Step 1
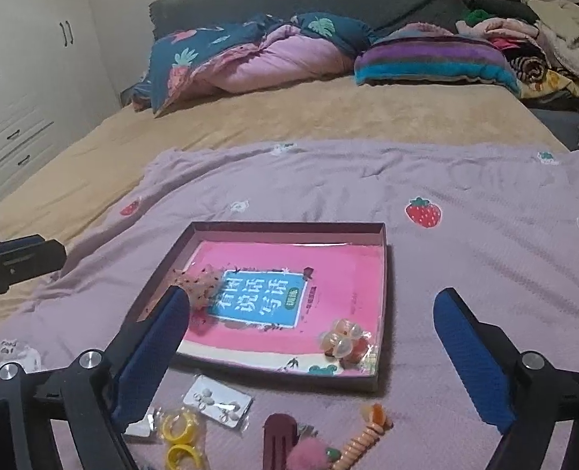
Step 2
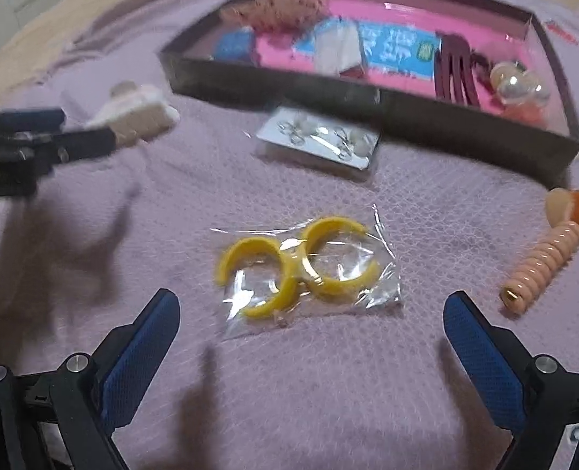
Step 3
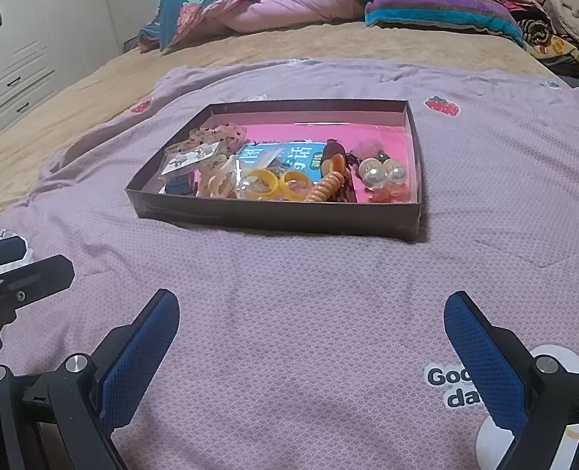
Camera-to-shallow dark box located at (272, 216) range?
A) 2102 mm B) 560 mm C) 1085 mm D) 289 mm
D
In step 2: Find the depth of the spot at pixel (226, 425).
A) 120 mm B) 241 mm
A
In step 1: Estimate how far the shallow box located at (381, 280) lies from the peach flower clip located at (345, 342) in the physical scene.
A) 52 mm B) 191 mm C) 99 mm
C
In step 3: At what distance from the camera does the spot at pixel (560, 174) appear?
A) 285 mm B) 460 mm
A
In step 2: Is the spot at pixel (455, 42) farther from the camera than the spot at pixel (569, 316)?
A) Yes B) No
A
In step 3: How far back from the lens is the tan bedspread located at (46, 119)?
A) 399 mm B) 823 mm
B
